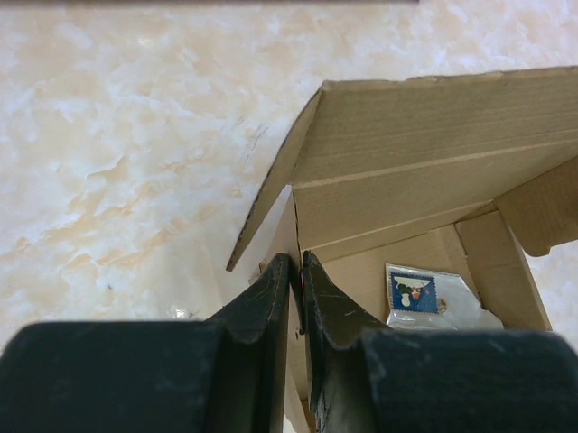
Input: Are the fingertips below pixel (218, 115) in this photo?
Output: Yes.
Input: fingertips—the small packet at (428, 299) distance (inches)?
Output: It measures 6.5 in.
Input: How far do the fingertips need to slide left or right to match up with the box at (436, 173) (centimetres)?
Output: Estimate: 6.2 cm to the right.
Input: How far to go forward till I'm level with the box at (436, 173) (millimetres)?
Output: Roughly 34 mm ahead of the tips.
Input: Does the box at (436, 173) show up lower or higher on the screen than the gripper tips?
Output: The box at (436, 173) is higher in the image.
